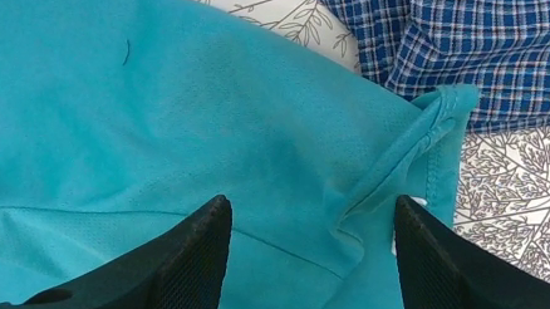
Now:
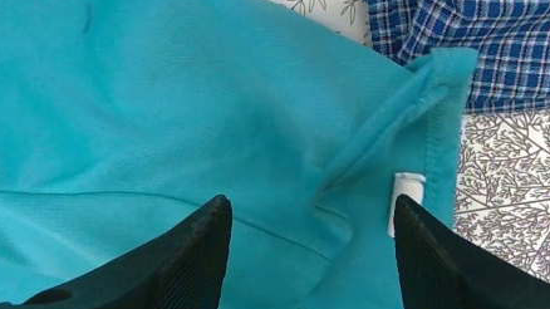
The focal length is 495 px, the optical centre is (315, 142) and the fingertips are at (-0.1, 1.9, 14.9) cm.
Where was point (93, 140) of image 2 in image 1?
[128, 163]
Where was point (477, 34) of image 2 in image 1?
[453, 66]
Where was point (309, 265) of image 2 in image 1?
[322, 282]
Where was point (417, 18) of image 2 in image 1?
[400, 52]
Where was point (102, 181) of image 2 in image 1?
[136, 201]
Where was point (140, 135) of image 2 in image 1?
[171, 159]
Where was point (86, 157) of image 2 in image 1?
[121, 179]
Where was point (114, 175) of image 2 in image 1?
[147, 196]
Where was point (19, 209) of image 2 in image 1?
[59, 226]
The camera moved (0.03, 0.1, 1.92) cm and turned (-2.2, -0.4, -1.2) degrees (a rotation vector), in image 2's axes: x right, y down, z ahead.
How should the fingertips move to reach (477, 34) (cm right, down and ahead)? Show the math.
Match in image 1: (453, 66)
Lens distortion: small
Without the rotation = (453, 66) rotated by (2.2, 0.4, 1.2) degrees = (459, 49)
Disparity in x = 459 - 477 = -18 px
Pixels from centre = 459 - 315 = 144 px
Depth = (focal length * move right - pixels from centre * move ahead) / disparity = (495 * 0.03 - 144 * 1.92) / (-18) = (14.85 - 276.48) / (-18) = -261.63 / (-18) = 14.5 cm
Right of the camera = (x - centre x) * depth / focal length = (477 - 315) * 14.5 / 495 = 4.7 cm
Down from the camera = (y - centre y) * depth / focal length = (34 - 142) * 14.5 / 495 = -3.2 cm
Offset = (right, down, depth) - fingertips = (4.7, -3.2, 14.5) - (-0.1, 1.9, 14.9) = (4.8, -5.1, -0.4) cm
Would closing now pinch that exact spot? no
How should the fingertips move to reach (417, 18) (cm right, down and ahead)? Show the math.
Match in image 1: (400, 52)
Lens distortion: small
Without the rotation = (400, 52) rotated by (2.2, 0.4, 1.2) degrees = (406, 34)
Disparity in y = 34 - 18 = 16 px
Pixels from centre = 34 - 142 = -108 px
Depth = (focal length * move down - pixels from centre * move ahead) / disparity = (495 * 0.1 - (-108) * 1.92) / 16 = (49.5 - (-207.36)) / 16 = 256.86 / 16 = 16.1 cm
Right of the camera = (x - centre x) * depth / focal length = (417 - 315) * 16.1 / 495 = 3.3 cm
Down from the camera = (y - centre y) * depth / focal length = (18 - 142) * 16.1 / 495 = -4.0 cm
Offset = (right, down, depth) - fingertips = (3.3, -4.0, 16.1) - (-0.1, 1.9, 14.9) = (3.4, -5.9, 1.2) cm
Would closing now pinch that exact spot? no
